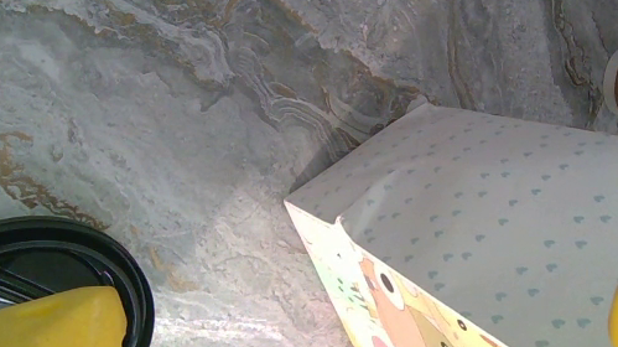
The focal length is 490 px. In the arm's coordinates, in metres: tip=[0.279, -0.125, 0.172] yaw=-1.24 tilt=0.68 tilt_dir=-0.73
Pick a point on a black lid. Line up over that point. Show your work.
Black lid: at (13, 260)
Going straight down, the gripper lands at: (163, 166)
Gap right in the image ≈ -0.060 m
Gap up in the image ≈ -0.027 m
Image right, in the arm's axes = (cos(yaw), sin(yaw)) = (cos(-1.24), sin(-1.24)) = (0.325, -0.946)
Image up, in the arm's axes = (-sin(yaw), cos(yaw)) = (0.946, 0.325)
Move = gap right * image right + gap up * image up = -0.060 * (0.325, -0.946) + (-0.027) * (0.946, 0.325) = (-0.045, 0.048) m
Goal = tip + move = (0.279, -0.125) + (-0.045, 0.048) = (0.234, -0.077) m
Length of the move = sqrt((-0.045)^2 + 0.048^2) = 0.066 m
Lined up before the move (within 0.02 m)? 0.066 >= 0.02, so no
